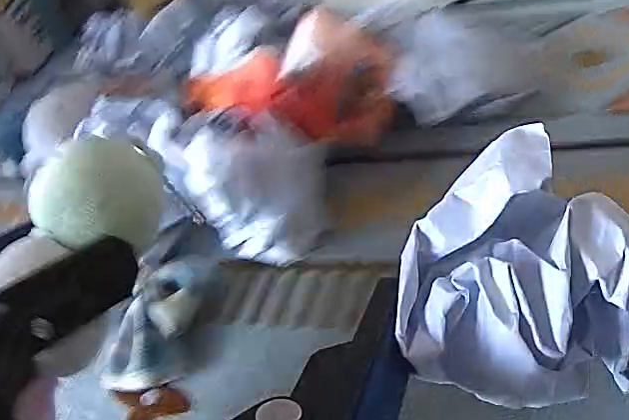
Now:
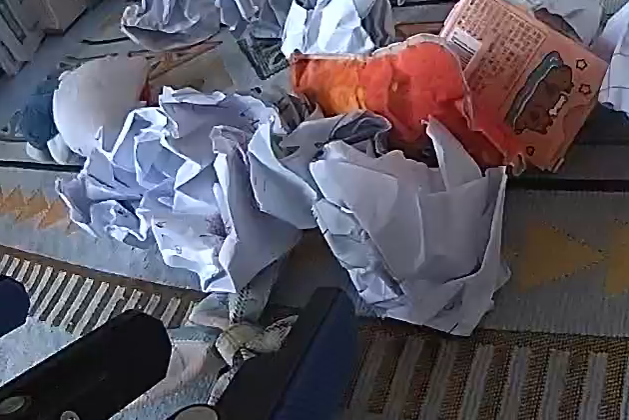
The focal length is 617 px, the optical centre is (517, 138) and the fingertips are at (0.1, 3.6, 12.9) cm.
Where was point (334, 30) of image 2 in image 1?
[229, 55]
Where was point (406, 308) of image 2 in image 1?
[251, 248]
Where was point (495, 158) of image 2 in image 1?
[318, 136]
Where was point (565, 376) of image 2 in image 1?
[360, 289]
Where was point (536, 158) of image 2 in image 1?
[356, 136]
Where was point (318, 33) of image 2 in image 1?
[217, 58]
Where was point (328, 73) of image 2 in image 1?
[210, 85]
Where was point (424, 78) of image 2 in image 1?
[265, 82]
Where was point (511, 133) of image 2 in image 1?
[336, 118]
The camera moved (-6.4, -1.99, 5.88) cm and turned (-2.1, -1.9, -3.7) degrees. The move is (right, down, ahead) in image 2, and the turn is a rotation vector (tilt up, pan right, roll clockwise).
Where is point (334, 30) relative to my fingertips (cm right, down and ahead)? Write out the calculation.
In image 1: (229, 55)
Lens distortion: too large to triangulate
Depth ≈ 23.9 cm
Right of the camera ≈ -7.4 cm
Down from the camera ≈ -4.4 cm
Offset = (right, down, depth) − fingertips = (-7.4, -4.4, 23.9) − (0.1, 3.6, 12.9) = (-7.5, -8.0, 11.0) cm
If I closed now, would that point be between the fingertips? no
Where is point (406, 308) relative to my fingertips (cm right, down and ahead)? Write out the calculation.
In image 1: (251, 248)
Lens distortion: too large to triangulate
Depth ≈ 15.7 cm
Right of the camera ≈ -2.9 cm
Down from the camera ≈ 4.5 cm
Offset = (right, down, depth) − fingertips = (-2.9, 4.5, 15.7) − (0.1, 3.6, 12.9) = (-3.0, 0.9, 2.8) cm
If I closed now, would that point be between the fingertips? no
